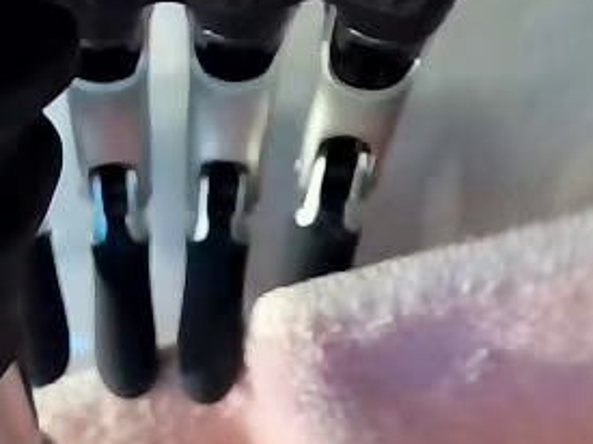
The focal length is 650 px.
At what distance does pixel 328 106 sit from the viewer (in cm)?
12.7

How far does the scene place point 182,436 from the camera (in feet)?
0.391

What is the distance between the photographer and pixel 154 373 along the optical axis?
0.398ft

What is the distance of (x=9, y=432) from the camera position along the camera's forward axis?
7.3cm

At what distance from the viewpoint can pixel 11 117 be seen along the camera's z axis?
56mm

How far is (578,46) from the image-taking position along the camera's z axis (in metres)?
0.143

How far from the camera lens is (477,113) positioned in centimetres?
14.0

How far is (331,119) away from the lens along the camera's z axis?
0.132 metres

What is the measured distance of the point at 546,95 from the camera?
0.142m
